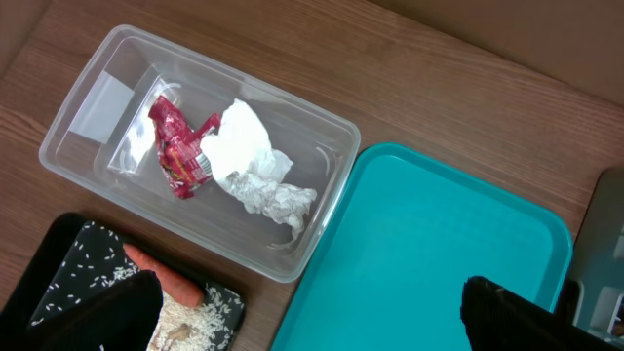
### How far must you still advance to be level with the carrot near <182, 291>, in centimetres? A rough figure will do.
around 22 centimetres

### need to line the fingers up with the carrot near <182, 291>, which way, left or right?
left

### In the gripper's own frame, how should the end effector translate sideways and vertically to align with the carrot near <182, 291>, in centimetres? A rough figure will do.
left 16 centimetres / down 23 centimetres

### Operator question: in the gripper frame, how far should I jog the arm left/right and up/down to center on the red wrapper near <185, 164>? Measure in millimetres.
left 165 millimetres / down 93 millimetres

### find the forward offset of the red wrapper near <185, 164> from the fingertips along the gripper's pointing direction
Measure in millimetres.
around 303 millimetres

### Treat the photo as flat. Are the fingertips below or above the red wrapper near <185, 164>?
below

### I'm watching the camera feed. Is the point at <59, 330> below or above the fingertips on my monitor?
below

